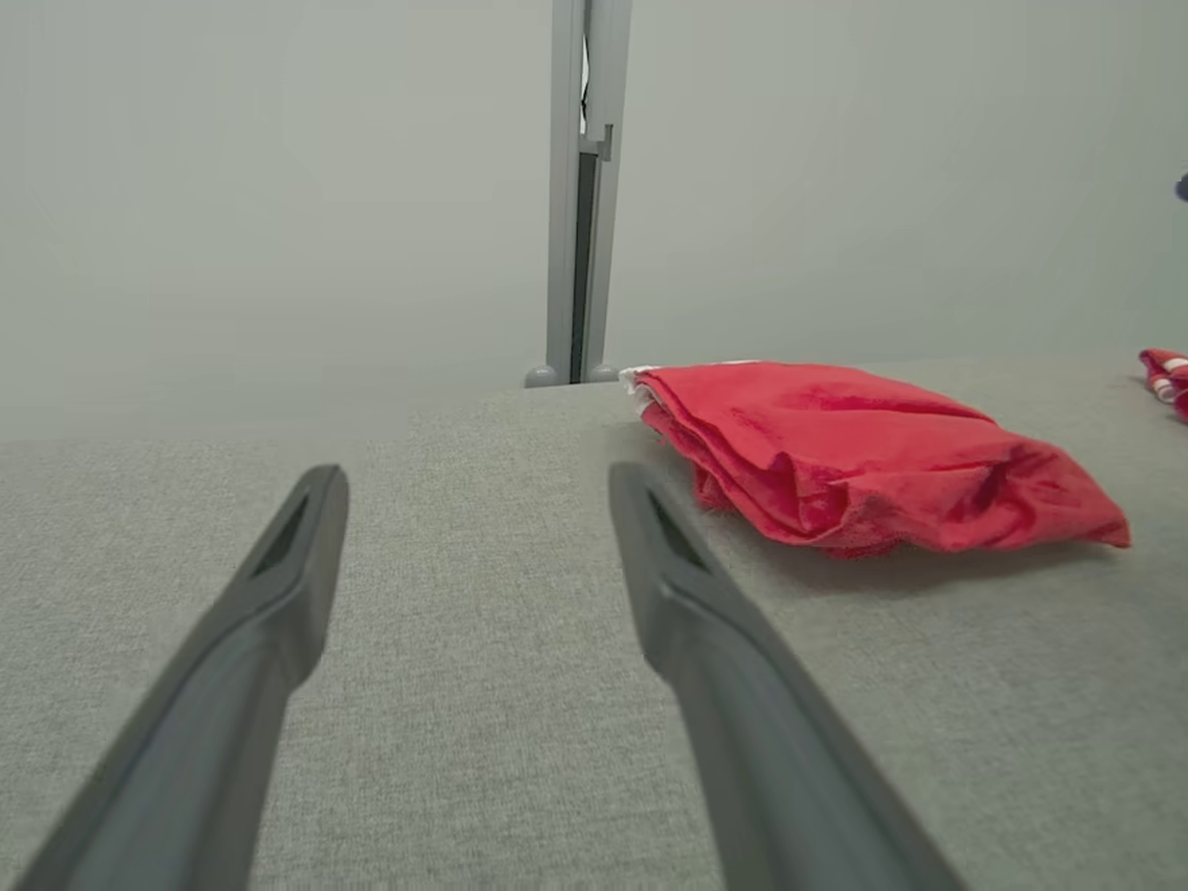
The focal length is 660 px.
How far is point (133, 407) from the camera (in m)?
0.75
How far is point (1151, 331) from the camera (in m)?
0.86
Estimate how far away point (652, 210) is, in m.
0.72
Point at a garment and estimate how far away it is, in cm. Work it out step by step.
Location: (871, 456)
Endpoints: (679, 453), (1087, 474)
Apparent size = sqrt((1087 - 679)^2 + (474 - 453)^2) = 409 px
True size ≈ 16.2 cm
Depth = focal length * true size / apparent size = 660 * 16.2 / 409 = 26.1 cm
